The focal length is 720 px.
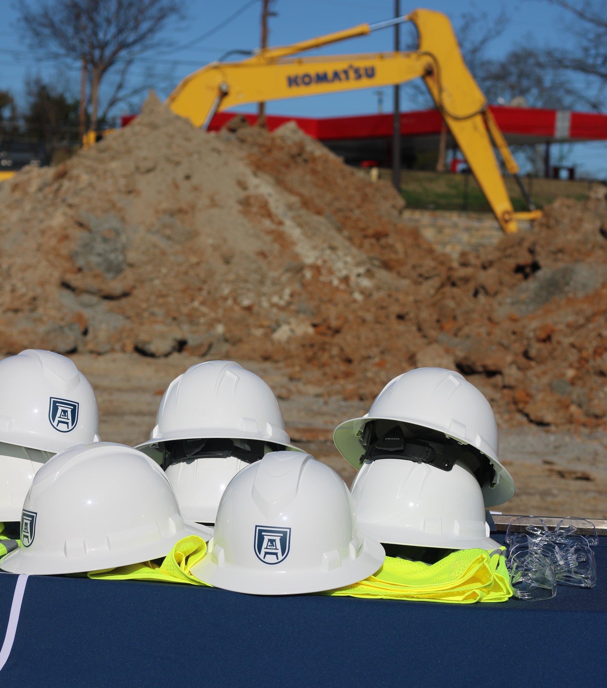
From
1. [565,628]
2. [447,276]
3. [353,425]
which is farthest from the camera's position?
[447,276]

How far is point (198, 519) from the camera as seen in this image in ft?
12.2

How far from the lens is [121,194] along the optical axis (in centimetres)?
1532

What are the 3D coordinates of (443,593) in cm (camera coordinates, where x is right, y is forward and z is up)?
(56, 286, -99)

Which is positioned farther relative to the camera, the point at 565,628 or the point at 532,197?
the point at 532,197

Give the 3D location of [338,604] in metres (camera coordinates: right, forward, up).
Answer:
(0.13, 2.66, -0.96)

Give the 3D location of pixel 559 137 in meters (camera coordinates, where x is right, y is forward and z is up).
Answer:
(11.05, 31.16, 8.92)

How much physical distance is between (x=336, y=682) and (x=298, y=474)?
0.76 metres

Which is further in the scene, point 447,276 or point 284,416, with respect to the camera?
point 447,276

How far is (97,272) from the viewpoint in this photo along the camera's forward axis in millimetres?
13820

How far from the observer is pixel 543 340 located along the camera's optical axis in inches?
429

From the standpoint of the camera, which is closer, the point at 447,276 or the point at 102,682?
the point at 102,682

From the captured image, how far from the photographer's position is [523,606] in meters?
2.82

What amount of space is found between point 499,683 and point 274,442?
177cm

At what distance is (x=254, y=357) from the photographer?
1270 centimetres

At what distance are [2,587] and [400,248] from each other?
609 inches

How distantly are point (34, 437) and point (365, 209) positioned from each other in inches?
630

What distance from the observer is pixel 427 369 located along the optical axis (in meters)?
3.77

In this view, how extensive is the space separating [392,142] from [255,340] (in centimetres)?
1900

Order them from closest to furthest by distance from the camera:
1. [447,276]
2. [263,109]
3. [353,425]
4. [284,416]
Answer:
[353,425] → [284,416] → [447,276] → [263,109]

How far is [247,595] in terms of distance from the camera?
107 inches

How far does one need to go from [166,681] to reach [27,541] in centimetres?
88

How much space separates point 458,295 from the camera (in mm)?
13750
